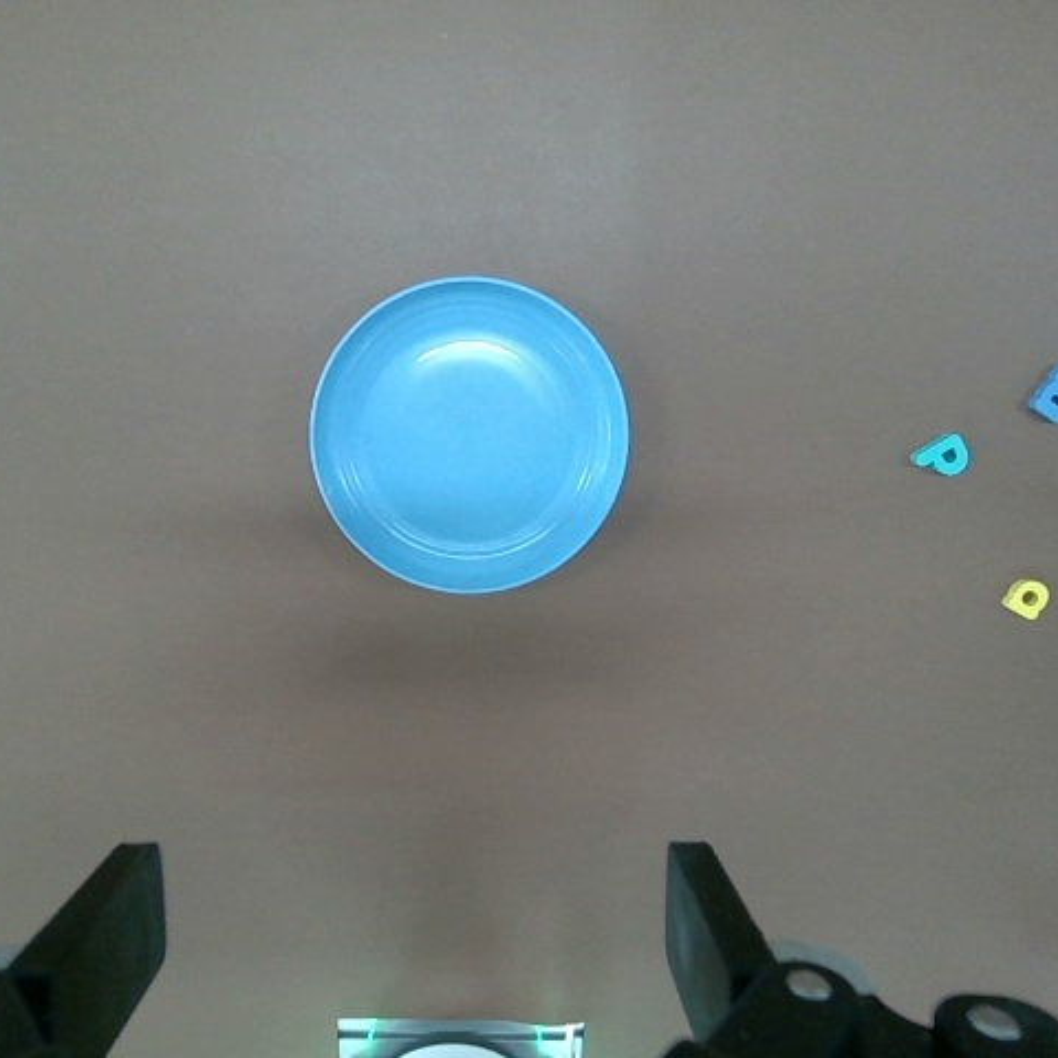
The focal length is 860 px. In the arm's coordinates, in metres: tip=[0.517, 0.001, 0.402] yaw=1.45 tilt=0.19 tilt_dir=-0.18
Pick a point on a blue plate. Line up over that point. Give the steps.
Blue plate: pixel (468, 428)
Where the gripper would land: (462, 461)
Gap right in the image ≈ 0.005 m
Gap up in the image ≈ 0.021 m
Image right, in the arm's axes = (cos(yaw), sin(yaw)) = (cos(1.45), sin(1.45)) = (0.121, 0.993)
Image up, in the arm's axes = (-sin(yaw), cos(yaw)) = (-0.993, 0.121)
Move = gap right × image right + gap up × image up = 0.005 × (0.121, 0.993) + 0.021 × (-0.993, 0.121) = (-0.020, 0.008) m
New position = tip + move = (0.517, 0.001) + (-0.020, 0.008) = (0.497, 0.009) m
Length of the move = √((-0.020)² + 0.008²) = 0.022 m
Lined up to begin with (within 0.02 m)? 0.022 ≥ 0.02, so no
